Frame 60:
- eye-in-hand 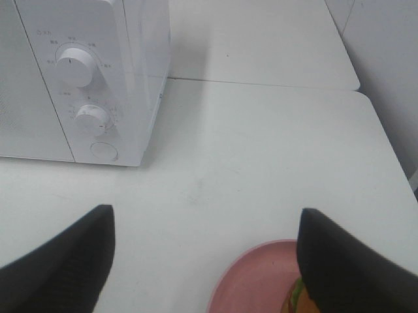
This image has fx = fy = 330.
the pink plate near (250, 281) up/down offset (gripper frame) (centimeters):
19.9 down
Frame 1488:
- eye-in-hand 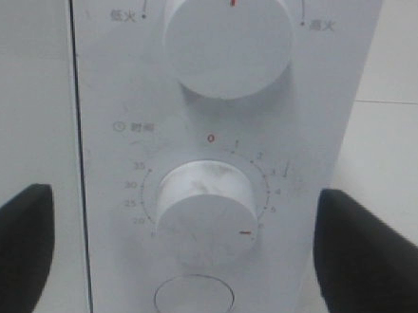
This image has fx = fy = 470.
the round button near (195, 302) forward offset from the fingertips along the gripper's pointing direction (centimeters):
6.4
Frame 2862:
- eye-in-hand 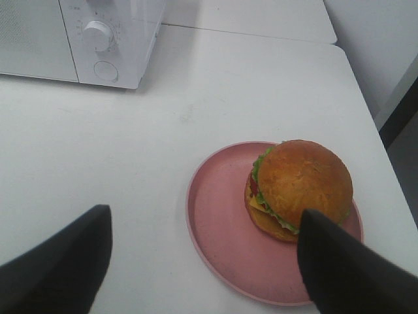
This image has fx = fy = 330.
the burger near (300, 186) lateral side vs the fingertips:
right
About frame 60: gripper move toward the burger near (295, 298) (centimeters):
8.4 right, 17.5 down and 13.5 forward
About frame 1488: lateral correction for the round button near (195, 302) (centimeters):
0.4 right
